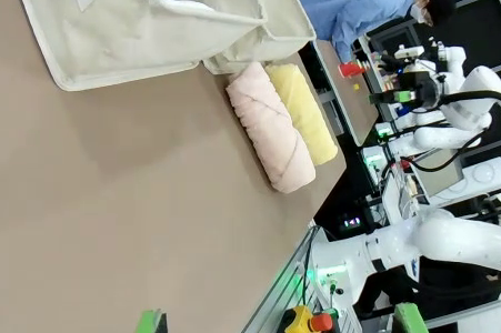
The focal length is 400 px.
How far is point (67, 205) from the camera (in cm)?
31.3
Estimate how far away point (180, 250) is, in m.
0.426
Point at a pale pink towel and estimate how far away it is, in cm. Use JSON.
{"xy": [281, 149], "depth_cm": 62.9}
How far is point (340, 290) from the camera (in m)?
1.054
